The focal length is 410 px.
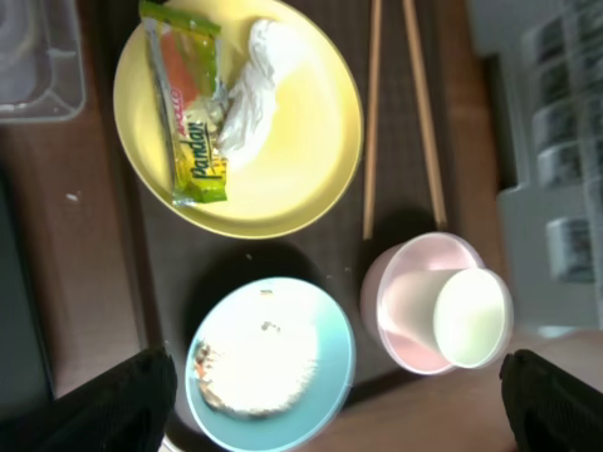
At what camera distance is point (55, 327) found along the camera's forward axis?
0.902ft

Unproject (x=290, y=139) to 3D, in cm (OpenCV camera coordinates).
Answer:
(-0.8, -7.1, 34.2)

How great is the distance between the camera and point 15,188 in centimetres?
26.9

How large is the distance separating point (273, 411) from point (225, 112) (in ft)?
0.758

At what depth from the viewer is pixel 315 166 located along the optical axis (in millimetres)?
349

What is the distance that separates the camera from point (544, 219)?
39.4cm

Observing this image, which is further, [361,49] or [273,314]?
[361,49]

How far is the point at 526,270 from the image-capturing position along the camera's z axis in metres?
0.421

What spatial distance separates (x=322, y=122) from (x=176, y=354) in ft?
0.713

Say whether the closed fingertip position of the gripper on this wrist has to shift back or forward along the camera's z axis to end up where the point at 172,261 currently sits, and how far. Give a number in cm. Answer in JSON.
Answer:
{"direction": "forward", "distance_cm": 20.9}

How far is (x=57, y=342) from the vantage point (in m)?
0.275

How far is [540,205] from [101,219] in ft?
1.293

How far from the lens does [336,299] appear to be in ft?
1.167

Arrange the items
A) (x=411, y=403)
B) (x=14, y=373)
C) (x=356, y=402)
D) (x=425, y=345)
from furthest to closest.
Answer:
(x=411, y=403) > (x=356, y=402) > (x=425, y=345) > (x=14, y=373)

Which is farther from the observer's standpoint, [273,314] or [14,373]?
[273,314]

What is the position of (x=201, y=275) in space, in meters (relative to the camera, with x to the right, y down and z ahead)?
(-0.073, 0.037, 0.312)

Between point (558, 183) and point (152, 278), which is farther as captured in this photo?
point (558, 183)

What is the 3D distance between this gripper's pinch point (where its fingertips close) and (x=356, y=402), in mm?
294

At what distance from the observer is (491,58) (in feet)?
1.380

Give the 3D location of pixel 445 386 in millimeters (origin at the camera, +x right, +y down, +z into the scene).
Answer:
(146, 163, 401)

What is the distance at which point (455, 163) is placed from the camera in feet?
1.376

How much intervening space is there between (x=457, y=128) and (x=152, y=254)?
323 millimetres

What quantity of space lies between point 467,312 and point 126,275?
254 mm

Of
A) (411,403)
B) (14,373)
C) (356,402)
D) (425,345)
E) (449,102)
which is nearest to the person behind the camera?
(14,373)

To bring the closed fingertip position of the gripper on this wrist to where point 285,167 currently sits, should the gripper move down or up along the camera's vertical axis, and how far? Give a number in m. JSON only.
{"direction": "up", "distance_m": 0.082}

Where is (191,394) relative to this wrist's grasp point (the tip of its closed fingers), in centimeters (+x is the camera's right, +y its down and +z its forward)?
(-8.0, 7.8, 18.1)
